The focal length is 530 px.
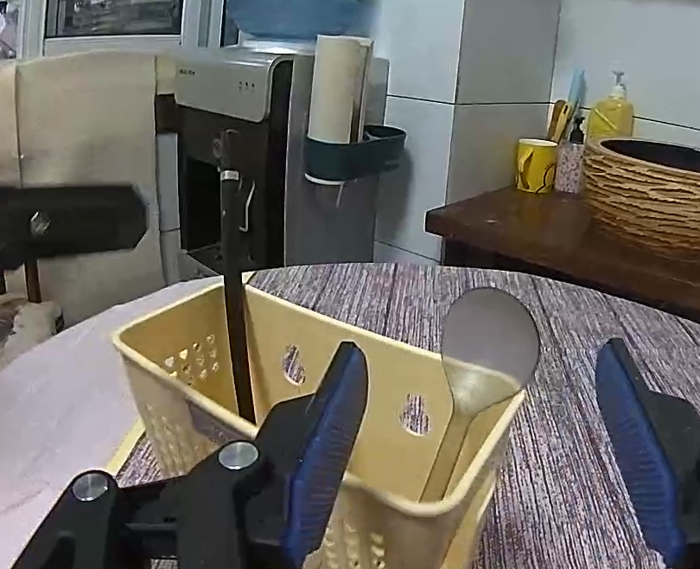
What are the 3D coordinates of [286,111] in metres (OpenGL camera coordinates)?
(-0.107, 0.266, -0.803)

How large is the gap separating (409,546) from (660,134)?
1.105 meters

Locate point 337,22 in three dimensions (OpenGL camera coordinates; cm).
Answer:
(-3.9, 45.6, -86.4)

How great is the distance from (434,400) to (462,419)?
14 millimetres

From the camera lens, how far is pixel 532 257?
0.767 m

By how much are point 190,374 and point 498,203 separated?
825 millimetres

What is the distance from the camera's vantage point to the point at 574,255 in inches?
28.23

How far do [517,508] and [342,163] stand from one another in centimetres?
62.4

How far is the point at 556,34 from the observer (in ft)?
3.428

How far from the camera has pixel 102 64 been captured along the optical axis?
861 millimetres

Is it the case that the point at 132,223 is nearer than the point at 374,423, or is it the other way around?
the point at 132,223

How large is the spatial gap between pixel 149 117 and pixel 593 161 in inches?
32.57

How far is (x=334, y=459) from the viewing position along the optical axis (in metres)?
0.095

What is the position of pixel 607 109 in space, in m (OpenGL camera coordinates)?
(0.527, 0.361, -0.964)

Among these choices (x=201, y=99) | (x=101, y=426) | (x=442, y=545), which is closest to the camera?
(x=442, y=545)

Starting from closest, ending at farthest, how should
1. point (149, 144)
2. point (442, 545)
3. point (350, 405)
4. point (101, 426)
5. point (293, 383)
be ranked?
point (350, 405) → point (442, 545) → point (293, 383) → point (101, 426) → point (149, 144)

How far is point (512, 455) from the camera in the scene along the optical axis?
34.5 cm

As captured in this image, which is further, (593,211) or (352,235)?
(352,235)

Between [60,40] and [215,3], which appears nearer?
[60,40]

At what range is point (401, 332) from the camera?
0.504 meters

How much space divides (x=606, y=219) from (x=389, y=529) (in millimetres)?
742

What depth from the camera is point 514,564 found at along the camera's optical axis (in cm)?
26.0

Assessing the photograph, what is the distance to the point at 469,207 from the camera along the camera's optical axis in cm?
92.0
